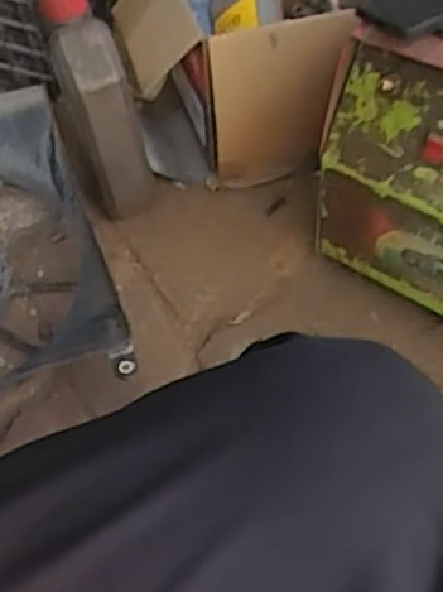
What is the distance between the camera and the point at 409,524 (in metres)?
0.257

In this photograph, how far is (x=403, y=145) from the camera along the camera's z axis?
0.720 metres

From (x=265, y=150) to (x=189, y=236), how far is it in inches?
5.21

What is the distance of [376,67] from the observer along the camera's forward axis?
2.376 ft

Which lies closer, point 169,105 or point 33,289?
point 33,289

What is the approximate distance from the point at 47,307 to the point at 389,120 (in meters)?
0.415

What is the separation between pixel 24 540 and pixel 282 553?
9.1 cm

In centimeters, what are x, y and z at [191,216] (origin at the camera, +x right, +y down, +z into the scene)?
(-3.4, -9.0, 95.2)

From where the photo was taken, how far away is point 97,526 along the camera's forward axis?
0.874 feet

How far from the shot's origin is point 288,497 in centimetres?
25.3

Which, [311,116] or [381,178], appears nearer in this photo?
[381,178]

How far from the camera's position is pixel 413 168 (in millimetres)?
720

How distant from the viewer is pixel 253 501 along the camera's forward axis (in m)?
0.254

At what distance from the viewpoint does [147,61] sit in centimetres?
89.5

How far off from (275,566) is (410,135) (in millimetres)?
534

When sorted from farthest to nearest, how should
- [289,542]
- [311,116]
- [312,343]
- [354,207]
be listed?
[311,116]
[354,207]
[312,343]
[289,542]

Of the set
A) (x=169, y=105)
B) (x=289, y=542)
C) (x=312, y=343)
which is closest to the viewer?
(x=289, y=542)

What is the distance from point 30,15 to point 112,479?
827mm

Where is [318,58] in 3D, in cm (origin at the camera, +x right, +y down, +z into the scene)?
(10.0, -24.0, 85.4)

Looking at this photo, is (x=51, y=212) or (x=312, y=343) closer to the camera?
(x=312, y=343)

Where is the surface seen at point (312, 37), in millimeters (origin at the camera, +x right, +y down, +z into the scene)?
(93, -259, 845)

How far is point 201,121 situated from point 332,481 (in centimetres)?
75.5

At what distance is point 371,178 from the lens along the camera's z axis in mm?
750
